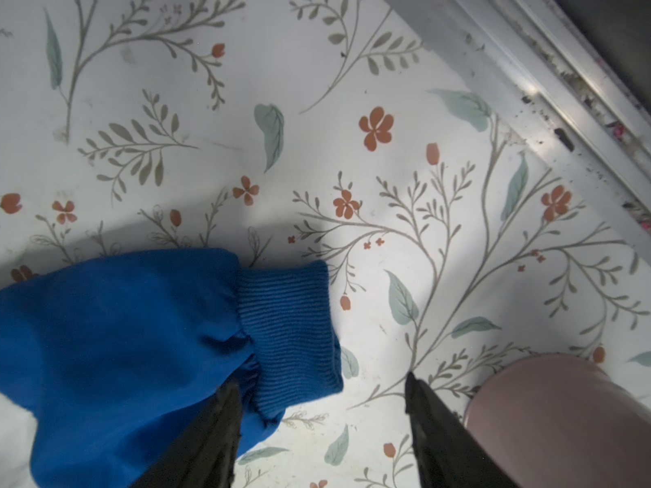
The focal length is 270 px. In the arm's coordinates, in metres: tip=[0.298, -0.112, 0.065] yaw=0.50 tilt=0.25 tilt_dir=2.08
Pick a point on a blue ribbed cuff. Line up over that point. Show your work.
Blue ribbed cuff: at (287, 330)
Going straight down, the gripper lands at: (331, 347)
Offset right in the picture ≈ -0.020 m
Offset up in the picture ≈ 0.007 m
Picture right, in the arm's axes = (cos(yaw), sin(yaw)) = (cos(0.50), sin(0.50)) = (0.878, 0.479)
Picture up, in the arm's axes = (-sin(yaw), cos(yaw)) = (-0.479, 0.878)
Move = offset right × picture right + offset up × picture up = -0.020 × (0.878, 0.479) + 0.007 × (-0.479, 0.878) = (-0.021, -0.003) m
New position = tip + move = (0.298, -0.112) + (-0.021, -0.003) = (0.277, -0.115) m
Distance to move = √((-0.021)² + (-0.003)²) = 0.021 m
Lined up before moving (within 0.02 m)? 0.021 ≥ 0.02, so no
